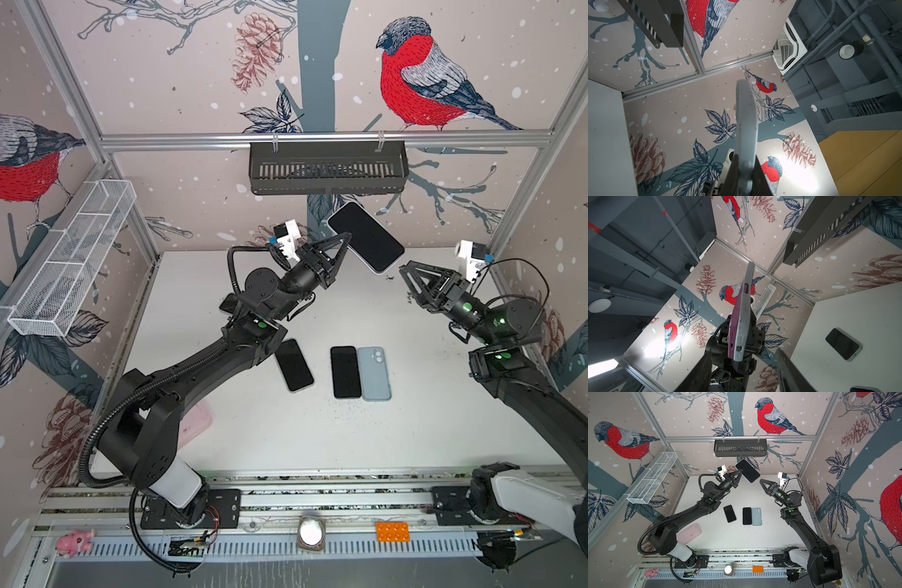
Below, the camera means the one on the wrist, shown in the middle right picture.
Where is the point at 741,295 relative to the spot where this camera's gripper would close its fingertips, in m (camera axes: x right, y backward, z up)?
(-0.004, -0.032, 0.048)

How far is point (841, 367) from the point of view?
1.361ft

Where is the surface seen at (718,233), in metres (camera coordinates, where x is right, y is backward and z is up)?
(-0.210, -0.902, 0.449)

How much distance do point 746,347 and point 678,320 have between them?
2.516ft

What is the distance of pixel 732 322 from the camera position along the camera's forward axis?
0.106 metres

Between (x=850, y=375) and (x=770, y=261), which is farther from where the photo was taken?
(x=770, y=261)

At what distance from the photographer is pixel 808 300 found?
0.866 meters

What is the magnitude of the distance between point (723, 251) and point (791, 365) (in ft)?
3.162

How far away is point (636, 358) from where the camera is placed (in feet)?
2.395

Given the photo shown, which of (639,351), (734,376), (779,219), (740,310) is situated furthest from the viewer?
(639,351)

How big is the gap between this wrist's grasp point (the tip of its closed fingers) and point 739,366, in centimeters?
20.9

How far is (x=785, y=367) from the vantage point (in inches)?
2.94

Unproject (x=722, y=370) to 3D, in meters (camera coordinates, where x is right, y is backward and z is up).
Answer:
(-0.059, -0.305, -0.200)

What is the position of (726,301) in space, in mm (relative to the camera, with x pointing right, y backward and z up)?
(-139, -860, -59)

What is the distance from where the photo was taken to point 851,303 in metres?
0.531

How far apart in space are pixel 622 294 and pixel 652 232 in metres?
1.309

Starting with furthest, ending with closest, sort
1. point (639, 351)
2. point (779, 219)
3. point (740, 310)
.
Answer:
point (639, 351) > point (779, 219) > point (740, 310)

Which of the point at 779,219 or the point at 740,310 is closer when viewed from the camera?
the point at 740,310

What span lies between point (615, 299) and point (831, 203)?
2957 mm

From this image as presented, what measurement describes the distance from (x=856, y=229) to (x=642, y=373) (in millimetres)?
1290

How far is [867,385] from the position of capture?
326 millimetres

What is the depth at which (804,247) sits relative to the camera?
349 millimetres

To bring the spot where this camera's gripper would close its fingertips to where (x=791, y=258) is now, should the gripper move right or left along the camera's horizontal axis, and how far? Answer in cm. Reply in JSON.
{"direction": "right", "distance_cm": 17.9}

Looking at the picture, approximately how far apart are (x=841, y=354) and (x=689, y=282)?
975 mm

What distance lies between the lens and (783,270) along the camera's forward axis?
79.8cm

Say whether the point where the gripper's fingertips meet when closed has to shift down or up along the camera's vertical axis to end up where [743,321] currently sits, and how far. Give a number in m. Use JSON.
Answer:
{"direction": "up", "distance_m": 0.026}

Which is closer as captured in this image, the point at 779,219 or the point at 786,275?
the point at 779,219
